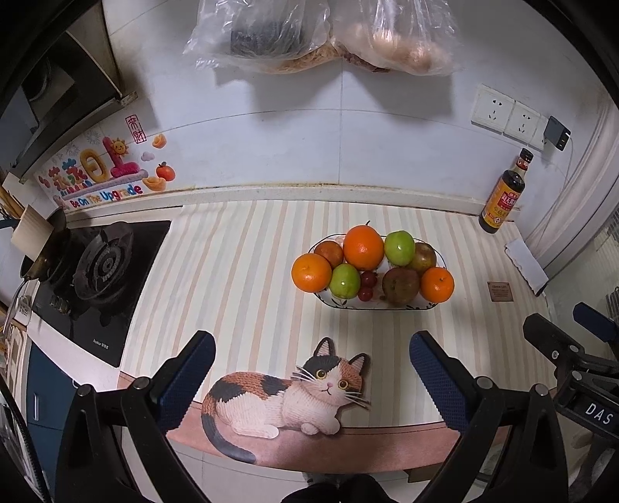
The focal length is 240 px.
Operator: To slide the sauce bottle located at (499, 213) until it touches the big orange fruit located at (310, 273), which way, left or right, must the sauce bottle located at (499, 213) be pushed as seen in the image?
Robot: Left.
Operator: After releasing the big orange fruit located at (310, 273), which way in the camera image should the wrist move to get to the sauce bottle located at (499, 213), left or right?
Robot: Right.
